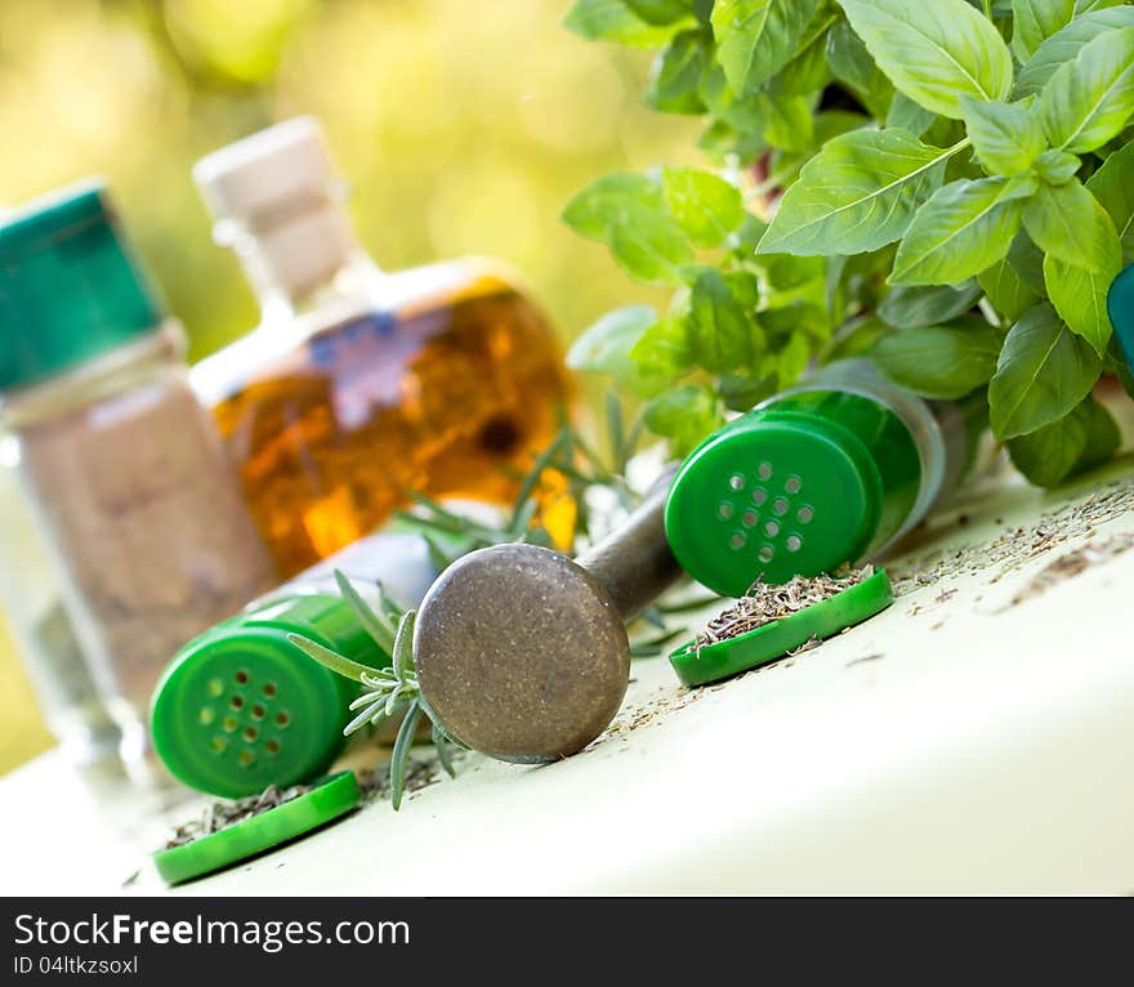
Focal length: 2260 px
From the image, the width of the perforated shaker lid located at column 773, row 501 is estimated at 4cm.
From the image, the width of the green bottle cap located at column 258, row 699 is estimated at 4cm.
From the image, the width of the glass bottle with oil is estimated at 9cm.
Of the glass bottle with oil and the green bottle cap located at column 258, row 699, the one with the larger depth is the glass bottle with oil.
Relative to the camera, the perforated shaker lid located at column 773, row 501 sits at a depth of 44cm.
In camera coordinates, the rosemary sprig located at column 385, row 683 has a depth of 44cm.
